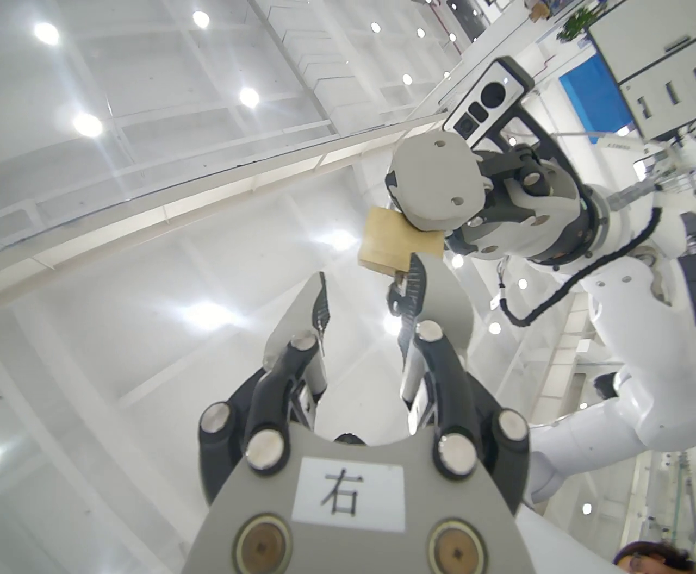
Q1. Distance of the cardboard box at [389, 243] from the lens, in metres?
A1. The depth is 0.147 m.

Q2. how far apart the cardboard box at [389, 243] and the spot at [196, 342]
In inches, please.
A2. Roughly 109.8 in.

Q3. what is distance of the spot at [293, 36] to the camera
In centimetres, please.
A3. 351.9 cm from the camera.

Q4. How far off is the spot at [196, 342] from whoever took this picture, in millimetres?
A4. It's about 2404 mm away.

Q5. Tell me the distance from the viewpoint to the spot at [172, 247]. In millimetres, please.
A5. About 2439 mm.

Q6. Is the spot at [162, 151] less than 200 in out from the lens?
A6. Yes.

